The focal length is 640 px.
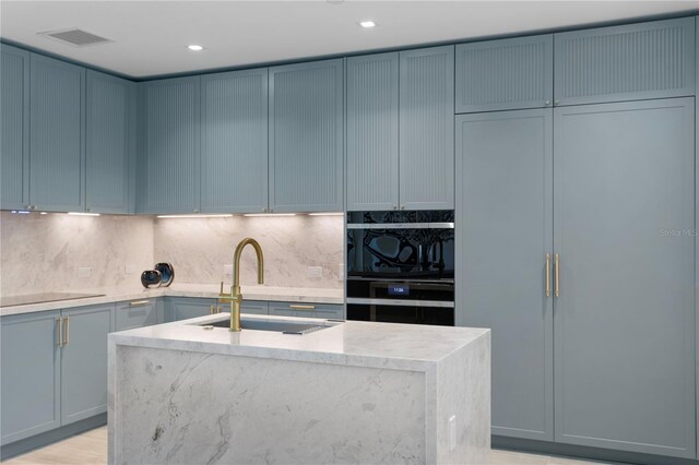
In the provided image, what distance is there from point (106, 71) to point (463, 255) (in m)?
3.09

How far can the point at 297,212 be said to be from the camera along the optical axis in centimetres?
475

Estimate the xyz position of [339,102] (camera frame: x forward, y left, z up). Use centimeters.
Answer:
(457, 7, 93)

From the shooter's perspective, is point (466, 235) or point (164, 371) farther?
point (466, 235)

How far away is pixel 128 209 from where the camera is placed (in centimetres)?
524

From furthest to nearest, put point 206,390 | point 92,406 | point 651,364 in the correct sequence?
point 92,406
point 651,364
point 206,390

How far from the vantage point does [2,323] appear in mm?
3848

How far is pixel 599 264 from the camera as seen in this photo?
386 centimetres

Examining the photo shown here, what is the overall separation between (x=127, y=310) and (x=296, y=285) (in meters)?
1.31

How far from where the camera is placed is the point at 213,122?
504 centimetres

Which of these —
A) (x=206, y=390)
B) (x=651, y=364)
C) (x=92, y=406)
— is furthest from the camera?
(x=92, y=406)

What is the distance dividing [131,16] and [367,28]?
1.40 m

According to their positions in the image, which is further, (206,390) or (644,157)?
(644,157)

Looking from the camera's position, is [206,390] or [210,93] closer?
[206,390]

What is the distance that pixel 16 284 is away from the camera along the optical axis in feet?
15.0

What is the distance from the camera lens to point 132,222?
5.61 meters

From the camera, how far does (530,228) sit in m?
4.01

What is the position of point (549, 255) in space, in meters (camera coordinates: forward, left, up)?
(3.96, -1.23, -0.14)

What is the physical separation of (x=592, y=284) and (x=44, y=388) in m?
3.48

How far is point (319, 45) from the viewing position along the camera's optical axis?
4.32 m

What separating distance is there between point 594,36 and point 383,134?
145 cm

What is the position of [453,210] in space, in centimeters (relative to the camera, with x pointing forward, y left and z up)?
(419, -68, 15)

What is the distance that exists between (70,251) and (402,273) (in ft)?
8.65
